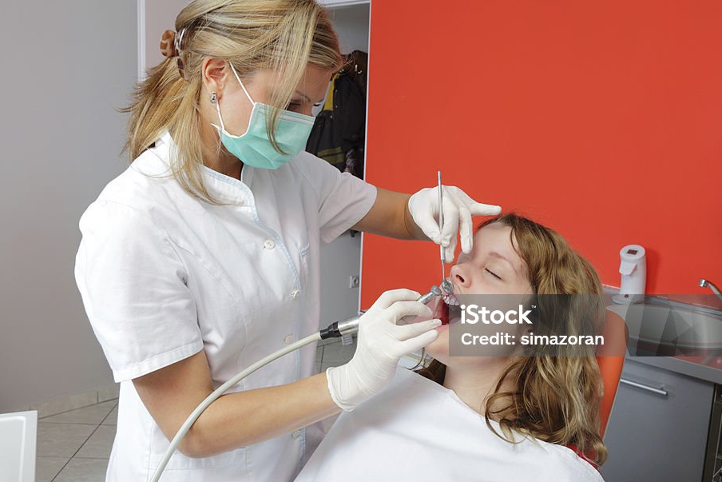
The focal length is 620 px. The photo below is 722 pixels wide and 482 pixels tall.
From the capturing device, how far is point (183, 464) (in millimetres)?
1055

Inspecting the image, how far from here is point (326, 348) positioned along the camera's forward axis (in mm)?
4058

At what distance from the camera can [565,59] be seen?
2377 mm

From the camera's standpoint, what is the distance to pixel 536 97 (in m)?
2.47

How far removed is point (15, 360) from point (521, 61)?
2.59 meters

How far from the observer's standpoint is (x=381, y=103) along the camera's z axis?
302cm

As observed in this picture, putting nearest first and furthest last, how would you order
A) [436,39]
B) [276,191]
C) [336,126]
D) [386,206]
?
[276,191] < [386,206] < [436,39] < [336,126]

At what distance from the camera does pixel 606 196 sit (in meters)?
2.33

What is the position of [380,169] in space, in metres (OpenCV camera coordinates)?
(0.10, -0.36, 3.08)

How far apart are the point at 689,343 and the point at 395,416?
124 centimetres

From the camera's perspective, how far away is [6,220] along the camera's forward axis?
273 cm

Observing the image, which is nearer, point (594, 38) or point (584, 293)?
point (584, 293)

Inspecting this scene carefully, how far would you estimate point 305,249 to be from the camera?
1.23 metres

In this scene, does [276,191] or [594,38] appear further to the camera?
[594,38]

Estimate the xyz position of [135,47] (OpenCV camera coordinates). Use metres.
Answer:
(-1.13, -0.97, 3.09)

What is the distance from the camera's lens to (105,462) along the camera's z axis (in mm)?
2634

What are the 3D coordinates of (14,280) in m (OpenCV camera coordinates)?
(-1.55, 0.18, 2.79)

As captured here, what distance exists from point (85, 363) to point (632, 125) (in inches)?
108

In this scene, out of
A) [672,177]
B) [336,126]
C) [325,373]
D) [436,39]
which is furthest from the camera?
[336,126]

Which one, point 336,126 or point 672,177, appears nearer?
point 672,177

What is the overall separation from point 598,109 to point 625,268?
0.61 m

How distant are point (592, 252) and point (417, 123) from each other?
1.00m

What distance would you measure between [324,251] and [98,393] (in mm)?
1608
